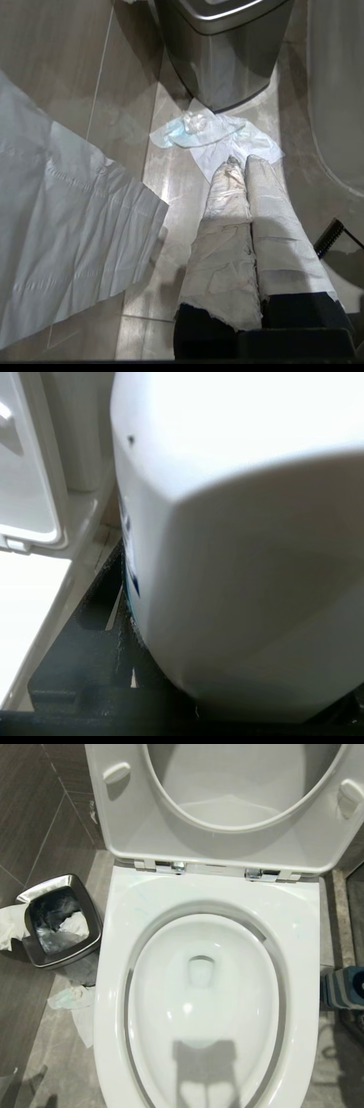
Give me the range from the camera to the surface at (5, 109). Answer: 12.1 cm.
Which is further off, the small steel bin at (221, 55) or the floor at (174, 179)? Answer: The floor.
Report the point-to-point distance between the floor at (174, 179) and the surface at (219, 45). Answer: 29.8 cm.
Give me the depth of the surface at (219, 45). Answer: 46.6 cm.
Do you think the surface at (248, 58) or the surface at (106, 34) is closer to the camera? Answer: The surface at (106, 34).
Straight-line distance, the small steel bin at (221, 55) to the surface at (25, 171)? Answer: 42.0 cm.
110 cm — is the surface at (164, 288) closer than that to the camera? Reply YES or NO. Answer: YES.
